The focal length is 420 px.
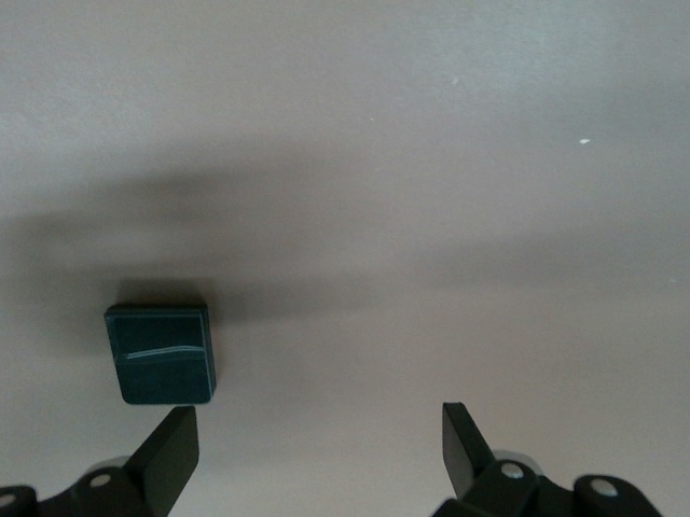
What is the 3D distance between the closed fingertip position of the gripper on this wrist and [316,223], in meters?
0.16

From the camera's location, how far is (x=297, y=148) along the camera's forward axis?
0.923 feet

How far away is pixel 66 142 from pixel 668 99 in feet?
1.32

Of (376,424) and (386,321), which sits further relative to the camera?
(376,424)

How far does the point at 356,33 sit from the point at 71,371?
0.34 meters

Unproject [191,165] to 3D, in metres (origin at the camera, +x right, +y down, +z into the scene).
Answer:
(-0.106, -0.065, 0.283)

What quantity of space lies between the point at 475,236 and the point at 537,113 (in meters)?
0.09

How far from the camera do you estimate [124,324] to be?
0.30 meters

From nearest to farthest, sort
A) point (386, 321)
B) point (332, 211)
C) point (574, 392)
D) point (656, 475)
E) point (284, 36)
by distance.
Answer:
point (284, 36) → point (332, 211) → point (386, 321) → point (574, 392) → point (656, 475)

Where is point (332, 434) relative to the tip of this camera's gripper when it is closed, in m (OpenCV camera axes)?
(-0.002, 0.093, 0.201)

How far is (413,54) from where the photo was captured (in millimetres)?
263

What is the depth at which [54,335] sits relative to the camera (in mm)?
324

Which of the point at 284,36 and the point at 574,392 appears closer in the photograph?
the point at 284,36

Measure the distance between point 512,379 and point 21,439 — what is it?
424 millimetres

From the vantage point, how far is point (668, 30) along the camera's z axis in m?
0.26

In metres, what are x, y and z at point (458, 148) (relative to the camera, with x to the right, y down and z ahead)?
(0.076, -0.077, 0.284)

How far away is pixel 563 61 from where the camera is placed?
266 mm

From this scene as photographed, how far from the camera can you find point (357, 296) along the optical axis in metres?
0.32

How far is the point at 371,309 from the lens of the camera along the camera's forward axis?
324 mm

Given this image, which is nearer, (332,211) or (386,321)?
(332,211)

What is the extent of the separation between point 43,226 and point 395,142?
10.04 inches

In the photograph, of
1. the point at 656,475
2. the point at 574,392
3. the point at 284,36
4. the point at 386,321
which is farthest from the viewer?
the point at 656,475

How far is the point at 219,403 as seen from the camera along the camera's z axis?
13.82 inches

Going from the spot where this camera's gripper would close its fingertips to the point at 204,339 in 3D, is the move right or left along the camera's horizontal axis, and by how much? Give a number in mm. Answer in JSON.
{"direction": "left", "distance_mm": 97}

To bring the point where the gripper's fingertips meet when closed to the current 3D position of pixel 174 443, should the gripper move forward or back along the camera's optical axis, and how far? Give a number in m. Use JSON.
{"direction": "back", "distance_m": 0.035}

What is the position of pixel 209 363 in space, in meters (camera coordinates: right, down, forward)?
(-0.107, 0.080, 0.323)

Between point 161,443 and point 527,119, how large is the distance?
0.913ft
